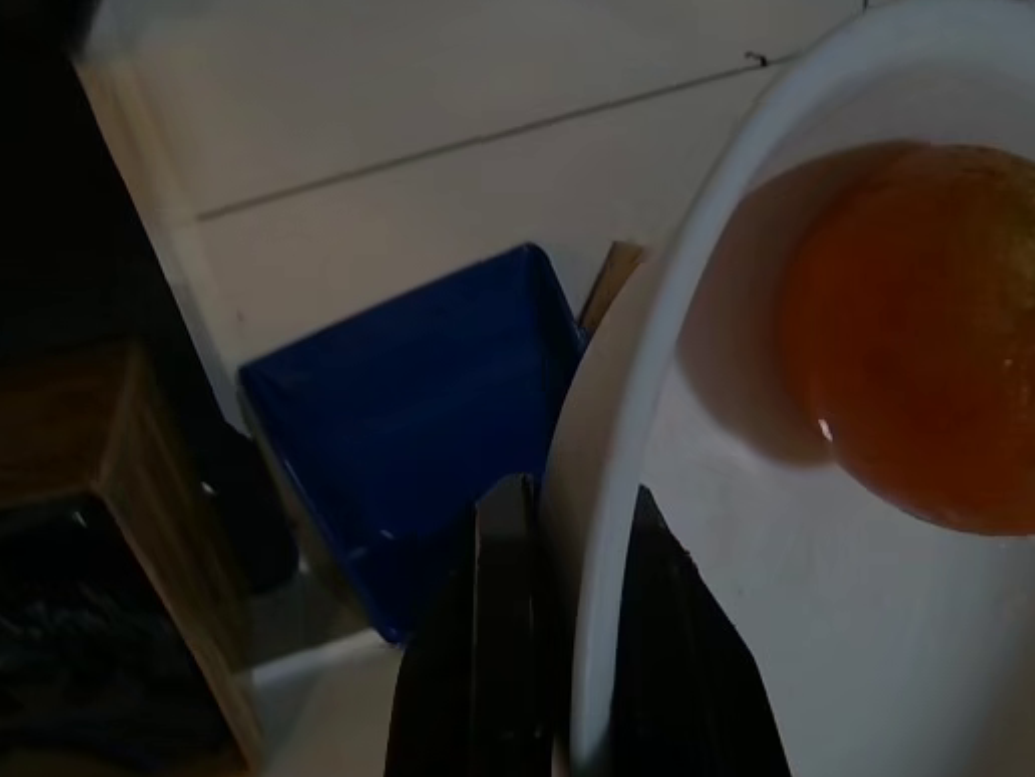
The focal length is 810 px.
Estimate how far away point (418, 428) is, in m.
0.815
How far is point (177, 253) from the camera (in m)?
0.625
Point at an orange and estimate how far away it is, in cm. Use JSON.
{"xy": [963, 340], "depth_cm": 11.0}
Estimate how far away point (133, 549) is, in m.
0.543
